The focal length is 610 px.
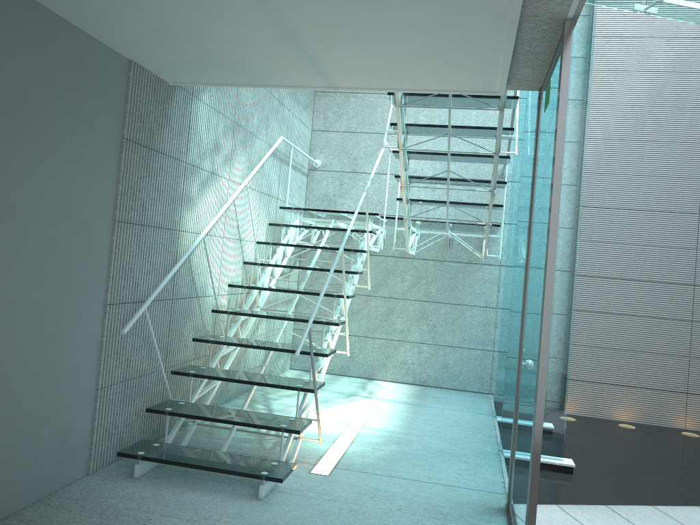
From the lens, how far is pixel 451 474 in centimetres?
333

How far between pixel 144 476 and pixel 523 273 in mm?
2126

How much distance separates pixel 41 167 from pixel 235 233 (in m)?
2.05

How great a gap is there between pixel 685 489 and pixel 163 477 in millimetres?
3013

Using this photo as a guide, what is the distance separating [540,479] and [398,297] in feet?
8.44

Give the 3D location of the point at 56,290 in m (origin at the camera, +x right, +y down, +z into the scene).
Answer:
(-1.24, 0.21, 2.56)

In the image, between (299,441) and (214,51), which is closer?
(214,51)

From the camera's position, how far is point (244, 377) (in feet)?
11.0

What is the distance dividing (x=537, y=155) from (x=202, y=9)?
162cm

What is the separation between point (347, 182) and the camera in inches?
239

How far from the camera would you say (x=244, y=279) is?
183 inches

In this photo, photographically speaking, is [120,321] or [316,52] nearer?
[316,52]

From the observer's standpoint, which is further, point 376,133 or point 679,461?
point 376,133

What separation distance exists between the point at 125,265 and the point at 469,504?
2.06m

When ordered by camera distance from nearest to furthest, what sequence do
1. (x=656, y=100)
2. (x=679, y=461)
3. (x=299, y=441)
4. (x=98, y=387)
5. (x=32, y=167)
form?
(x=32, y=167), (x=98, y=387), (x=299, y=441), (x=679, y=461), (x=656, y=100)

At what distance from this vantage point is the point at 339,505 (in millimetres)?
2773

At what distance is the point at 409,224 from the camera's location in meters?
4.95

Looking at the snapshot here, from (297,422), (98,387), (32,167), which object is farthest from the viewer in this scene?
(297,422)

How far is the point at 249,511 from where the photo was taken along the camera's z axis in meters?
2.62

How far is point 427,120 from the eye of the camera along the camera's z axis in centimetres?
594

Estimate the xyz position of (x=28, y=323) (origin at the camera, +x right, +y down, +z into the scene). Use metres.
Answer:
(-1.28, 0.33, 2.41)

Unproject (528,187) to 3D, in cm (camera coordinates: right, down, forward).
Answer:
(96, -29, 328)

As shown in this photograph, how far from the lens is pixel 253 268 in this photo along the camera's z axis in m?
4.82
